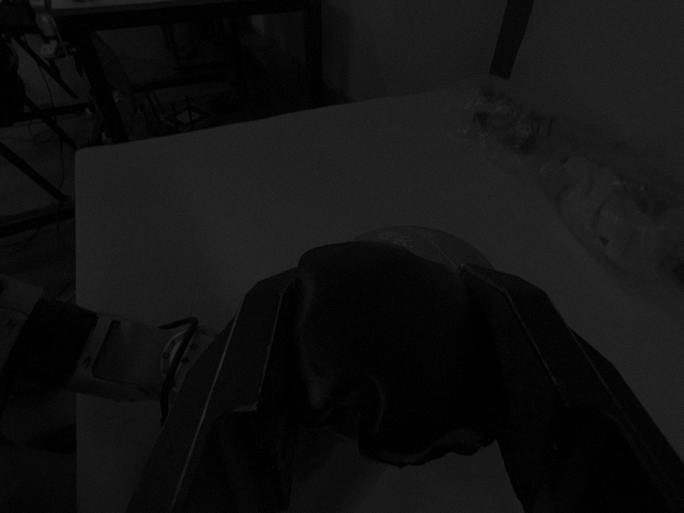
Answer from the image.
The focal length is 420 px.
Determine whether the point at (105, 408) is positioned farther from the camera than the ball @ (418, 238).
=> Yes.
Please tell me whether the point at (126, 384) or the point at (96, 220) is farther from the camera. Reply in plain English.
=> My answer is the point at (96, 220).
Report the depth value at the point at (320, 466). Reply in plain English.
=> Estimated at 0.100 m.
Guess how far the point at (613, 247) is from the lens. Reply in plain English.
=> I'd estimate 0.521 m.
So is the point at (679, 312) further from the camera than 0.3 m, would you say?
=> Yes.
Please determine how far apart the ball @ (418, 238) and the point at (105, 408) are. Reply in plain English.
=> Close to 0.326 m.
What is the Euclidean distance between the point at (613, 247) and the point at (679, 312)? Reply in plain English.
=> About 0.102 m, straight-line.
